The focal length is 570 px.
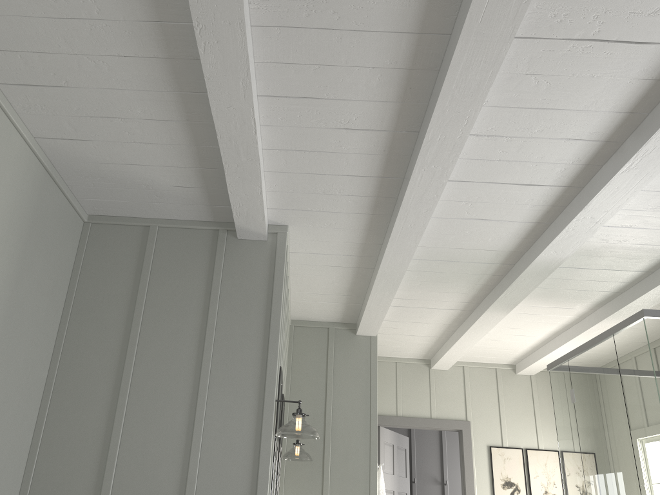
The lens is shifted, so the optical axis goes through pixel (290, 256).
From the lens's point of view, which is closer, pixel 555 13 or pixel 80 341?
pixel 555 13

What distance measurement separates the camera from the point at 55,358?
2.98 m

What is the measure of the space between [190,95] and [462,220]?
63.6 inches

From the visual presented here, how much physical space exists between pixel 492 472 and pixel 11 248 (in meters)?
4.68

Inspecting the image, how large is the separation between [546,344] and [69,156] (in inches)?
166

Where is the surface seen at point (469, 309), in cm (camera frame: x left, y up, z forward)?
(-137, -41, 436)

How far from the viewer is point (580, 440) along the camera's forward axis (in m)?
3.55

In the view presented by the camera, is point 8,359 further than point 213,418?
No

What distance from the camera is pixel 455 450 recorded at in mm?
6667

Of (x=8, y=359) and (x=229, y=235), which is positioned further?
(x=229, y=235)

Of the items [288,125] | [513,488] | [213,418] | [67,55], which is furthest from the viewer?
[513,488]

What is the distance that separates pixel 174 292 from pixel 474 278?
6.52 feet

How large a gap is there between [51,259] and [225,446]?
1292 mm

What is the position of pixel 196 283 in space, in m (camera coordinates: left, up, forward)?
(0.52, -0.15, 3.15)

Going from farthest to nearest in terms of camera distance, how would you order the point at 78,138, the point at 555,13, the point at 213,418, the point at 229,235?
1. the point at 229,235
2. the point at 213,418
3. the point at 78,138
4. the point at 555,13

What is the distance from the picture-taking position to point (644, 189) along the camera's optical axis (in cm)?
270

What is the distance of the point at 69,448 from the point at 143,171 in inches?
55.5

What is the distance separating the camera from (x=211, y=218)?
3.26 meters

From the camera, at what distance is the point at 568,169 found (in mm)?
2586

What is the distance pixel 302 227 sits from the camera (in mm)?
3288

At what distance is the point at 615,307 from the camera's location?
3946 mm

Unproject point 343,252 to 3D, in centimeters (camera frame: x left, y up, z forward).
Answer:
(-34, 3, 356)

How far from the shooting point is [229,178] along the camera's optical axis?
2.67 m
